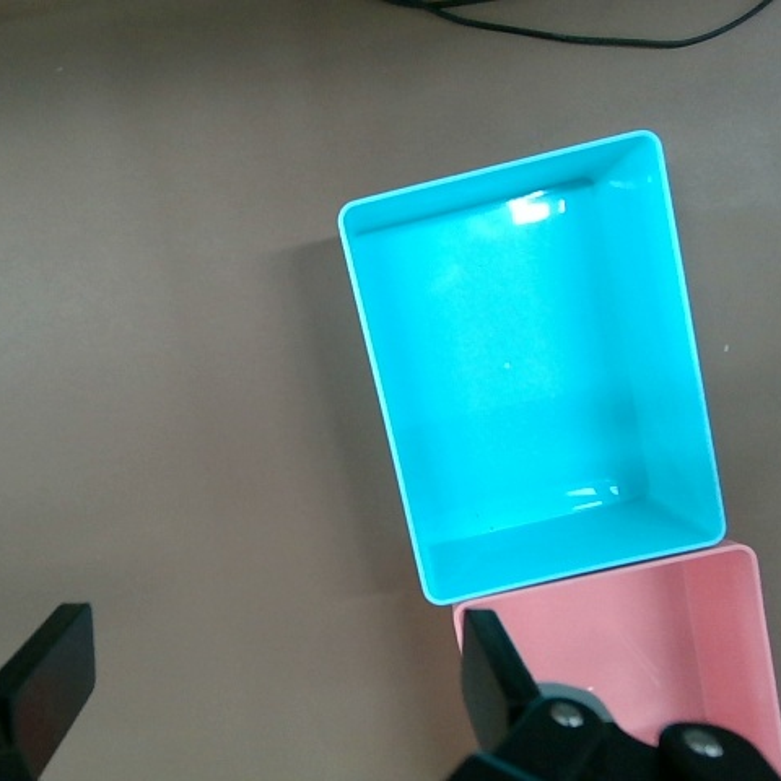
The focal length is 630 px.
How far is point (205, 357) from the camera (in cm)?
58.1
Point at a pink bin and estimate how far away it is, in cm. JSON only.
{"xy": [666, 638], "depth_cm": 59.2}
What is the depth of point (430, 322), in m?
0.57
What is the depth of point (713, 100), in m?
0.55
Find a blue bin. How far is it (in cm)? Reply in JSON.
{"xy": [521, 285], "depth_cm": 56.6}
